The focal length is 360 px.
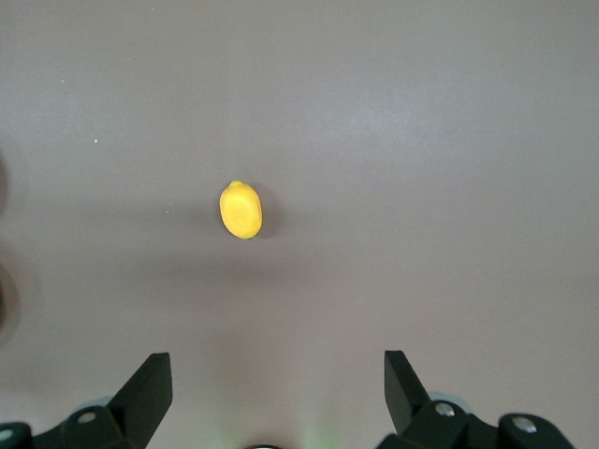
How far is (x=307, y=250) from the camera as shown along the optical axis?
0.60 m

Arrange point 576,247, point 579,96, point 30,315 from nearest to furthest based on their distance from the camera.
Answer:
point 579,96
point 576,247
point 30,315

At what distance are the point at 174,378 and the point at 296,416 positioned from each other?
0.763 ft

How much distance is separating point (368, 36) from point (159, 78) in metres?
0.33

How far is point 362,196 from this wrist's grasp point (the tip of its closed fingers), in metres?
0.45

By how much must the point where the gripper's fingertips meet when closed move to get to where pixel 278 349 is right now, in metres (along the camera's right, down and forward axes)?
(-0.030, 0.158, 0.472)

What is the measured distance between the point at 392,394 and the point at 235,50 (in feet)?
1.78

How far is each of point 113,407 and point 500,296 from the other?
0.63 m

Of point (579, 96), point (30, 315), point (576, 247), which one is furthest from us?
point (30, 315)

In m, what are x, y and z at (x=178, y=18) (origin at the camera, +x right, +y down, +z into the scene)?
(-0.187, -0.315, 0.544)

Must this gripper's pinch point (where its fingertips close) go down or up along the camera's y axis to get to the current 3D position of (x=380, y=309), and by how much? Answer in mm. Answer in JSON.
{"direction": "down", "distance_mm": 82}

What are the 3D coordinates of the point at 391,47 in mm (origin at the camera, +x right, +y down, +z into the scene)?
(134, -268, 539)

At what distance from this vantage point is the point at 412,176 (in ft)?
1.88

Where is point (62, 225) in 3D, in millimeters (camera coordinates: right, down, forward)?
(-407, 0, 610)

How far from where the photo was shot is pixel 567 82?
0.54 meters

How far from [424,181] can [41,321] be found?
708 millimetres

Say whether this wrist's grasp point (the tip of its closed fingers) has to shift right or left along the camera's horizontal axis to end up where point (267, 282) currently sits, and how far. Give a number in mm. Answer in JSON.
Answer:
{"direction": "left", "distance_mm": 48}

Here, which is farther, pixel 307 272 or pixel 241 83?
pixel 307 272

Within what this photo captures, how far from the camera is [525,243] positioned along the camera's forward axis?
0.58 m

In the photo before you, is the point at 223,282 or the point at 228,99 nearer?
the point at 228,99

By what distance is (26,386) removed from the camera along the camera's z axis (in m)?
0.67

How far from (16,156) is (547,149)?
852 millimetres

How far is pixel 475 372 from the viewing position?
63.0 cm

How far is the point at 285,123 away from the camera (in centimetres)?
56.6

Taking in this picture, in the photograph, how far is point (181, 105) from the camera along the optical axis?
0.57 m

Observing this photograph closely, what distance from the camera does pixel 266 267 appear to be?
24.01 inches

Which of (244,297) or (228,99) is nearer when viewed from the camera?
(228,99)
